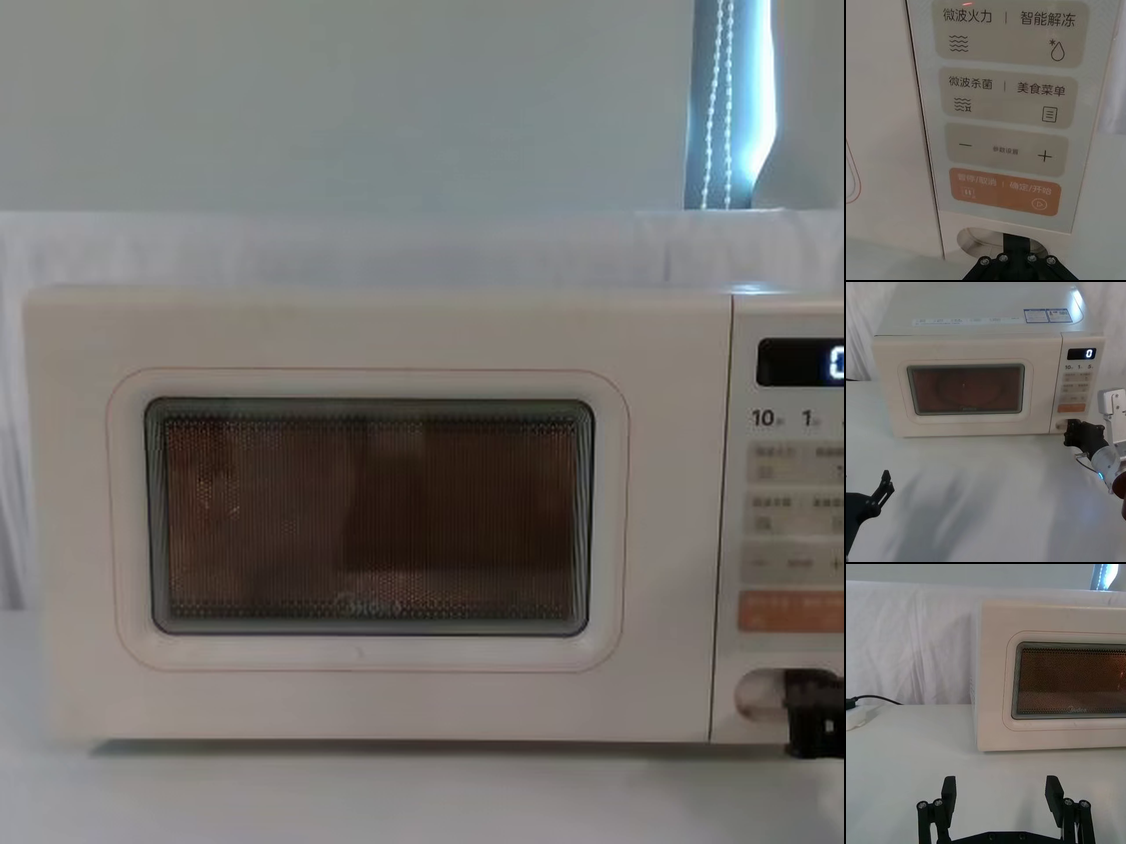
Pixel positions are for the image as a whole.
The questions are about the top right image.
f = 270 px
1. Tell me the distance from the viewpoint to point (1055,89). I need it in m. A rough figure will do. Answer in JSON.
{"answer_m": 0.10}
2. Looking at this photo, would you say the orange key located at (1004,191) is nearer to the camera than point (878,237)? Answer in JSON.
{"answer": true}
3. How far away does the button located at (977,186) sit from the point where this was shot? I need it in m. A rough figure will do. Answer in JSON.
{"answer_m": 0.14}
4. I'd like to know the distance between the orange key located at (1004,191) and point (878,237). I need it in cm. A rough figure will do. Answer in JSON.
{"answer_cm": 12}
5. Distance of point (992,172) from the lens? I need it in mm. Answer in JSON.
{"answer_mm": 135}
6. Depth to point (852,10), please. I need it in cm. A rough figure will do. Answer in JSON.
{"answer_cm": 11}
